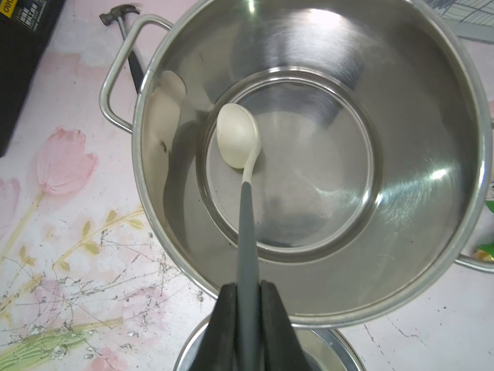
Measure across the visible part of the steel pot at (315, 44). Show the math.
Actual size ≈ 26.0 cm
Edges: (146, 215), (480, 82)
Size in pixels = √((480 - 146)² + (215 - 82)²) = 360 px
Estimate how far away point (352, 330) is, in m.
0.301
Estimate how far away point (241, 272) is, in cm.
9.2
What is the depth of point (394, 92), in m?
0.248
